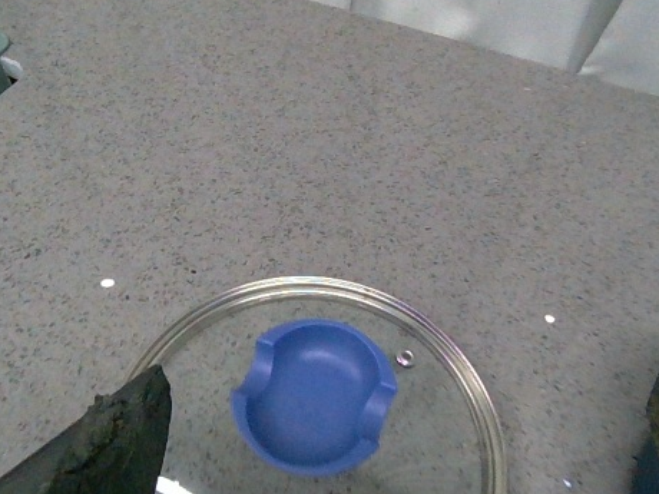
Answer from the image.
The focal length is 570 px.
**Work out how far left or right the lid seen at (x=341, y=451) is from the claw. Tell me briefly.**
1.4 cm left or so.

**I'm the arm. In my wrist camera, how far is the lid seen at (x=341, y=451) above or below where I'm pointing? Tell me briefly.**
Estimate: 7.9 cm down.

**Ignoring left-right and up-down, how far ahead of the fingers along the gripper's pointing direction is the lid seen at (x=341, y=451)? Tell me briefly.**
Around 6.1 cm forward.

